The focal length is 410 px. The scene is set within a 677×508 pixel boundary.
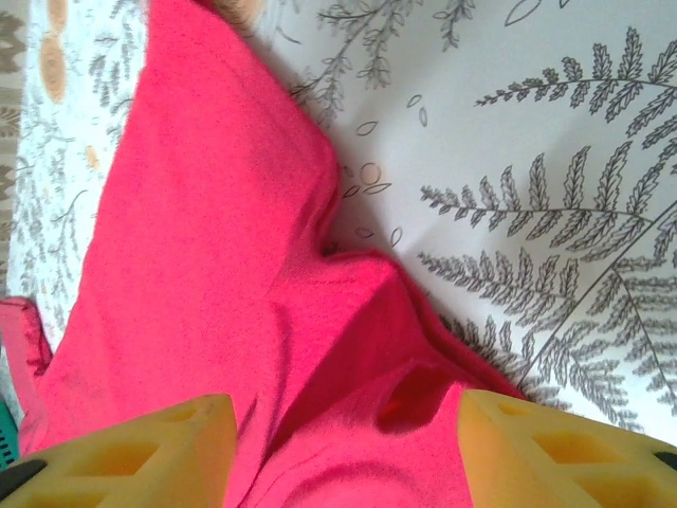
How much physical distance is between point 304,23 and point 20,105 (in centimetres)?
32.6

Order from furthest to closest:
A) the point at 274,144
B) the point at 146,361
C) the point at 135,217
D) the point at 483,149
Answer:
1. the point at 146,361
2. the point at 135,217
3. the point at 274,144
4. the point at 483,149

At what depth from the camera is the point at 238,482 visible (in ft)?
0.61

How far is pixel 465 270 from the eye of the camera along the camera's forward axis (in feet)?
0.39

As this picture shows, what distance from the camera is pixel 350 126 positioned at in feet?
0.44

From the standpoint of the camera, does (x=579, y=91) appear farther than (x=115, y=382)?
No

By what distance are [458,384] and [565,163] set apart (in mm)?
66

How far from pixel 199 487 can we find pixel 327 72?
0.12 m

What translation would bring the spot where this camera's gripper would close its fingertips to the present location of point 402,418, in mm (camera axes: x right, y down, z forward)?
(18, 17, 38)

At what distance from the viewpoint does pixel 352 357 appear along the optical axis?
0.461 feet

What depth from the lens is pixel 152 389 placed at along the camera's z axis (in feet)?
0.81

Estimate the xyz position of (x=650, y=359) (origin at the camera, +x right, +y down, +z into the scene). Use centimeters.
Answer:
(7.2, 2.5, 9.6)

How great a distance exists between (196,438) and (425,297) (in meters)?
0.08

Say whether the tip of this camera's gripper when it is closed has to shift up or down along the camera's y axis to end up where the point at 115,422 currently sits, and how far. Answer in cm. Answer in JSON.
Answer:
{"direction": "down", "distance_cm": 8.4}

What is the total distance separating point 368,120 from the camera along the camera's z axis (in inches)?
5.08

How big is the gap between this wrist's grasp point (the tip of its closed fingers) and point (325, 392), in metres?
0.06

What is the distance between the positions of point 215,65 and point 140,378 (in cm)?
19.2

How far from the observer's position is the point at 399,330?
13.2 centimetres

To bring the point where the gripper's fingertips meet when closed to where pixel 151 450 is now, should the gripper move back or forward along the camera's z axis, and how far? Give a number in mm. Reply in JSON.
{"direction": "back", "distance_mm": 24}

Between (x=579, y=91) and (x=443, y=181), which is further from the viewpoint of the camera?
(x=443, y=181)

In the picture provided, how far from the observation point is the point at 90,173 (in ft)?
0.84

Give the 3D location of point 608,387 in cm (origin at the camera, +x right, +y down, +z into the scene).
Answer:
(6.7, 3.4, 10.2)

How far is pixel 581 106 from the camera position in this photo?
94 mm

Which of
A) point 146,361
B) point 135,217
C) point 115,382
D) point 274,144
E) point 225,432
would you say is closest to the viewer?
point 225,432

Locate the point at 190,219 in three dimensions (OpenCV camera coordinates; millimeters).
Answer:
(-69, -16, 189)

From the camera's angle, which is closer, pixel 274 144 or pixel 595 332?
pixel 595 332

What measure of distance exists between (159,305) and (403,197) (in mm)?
158
